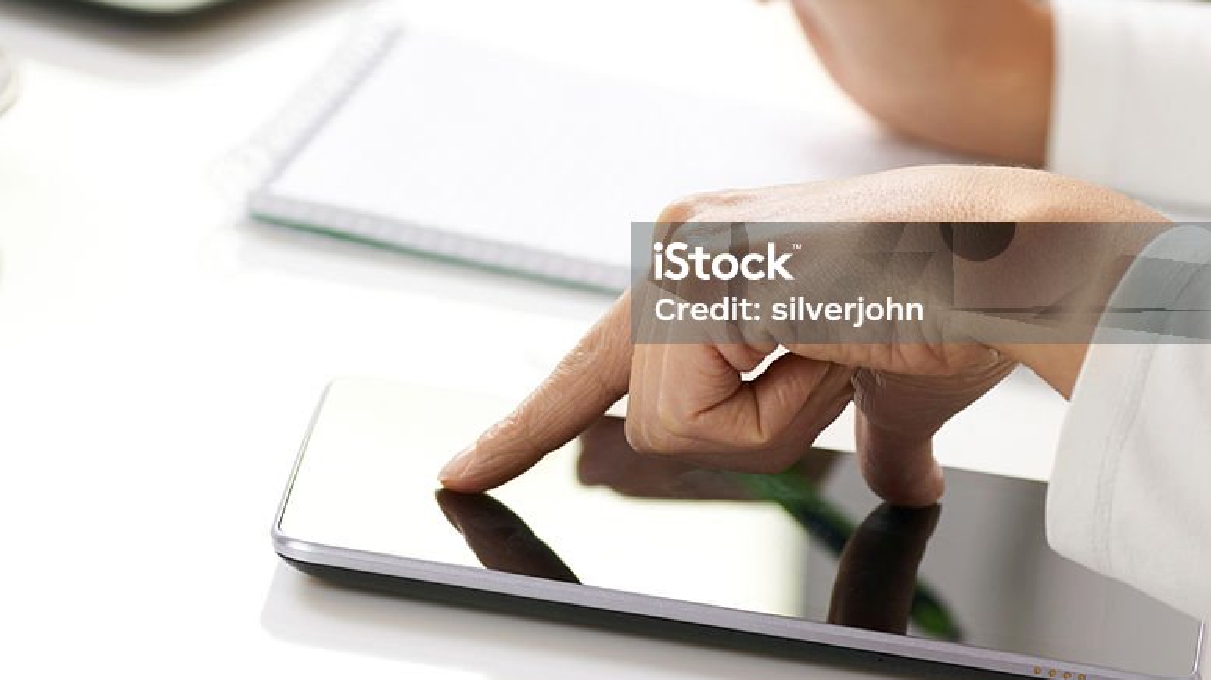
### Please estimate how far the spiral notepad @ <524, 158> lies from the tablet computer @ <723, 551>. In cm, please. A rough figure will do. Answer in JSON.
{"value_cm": 16}

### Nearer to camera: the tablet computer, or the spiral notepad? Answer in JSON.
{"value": "tablet computer"}

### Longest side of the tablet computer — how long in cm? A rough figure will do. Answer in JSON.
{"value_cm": 17}

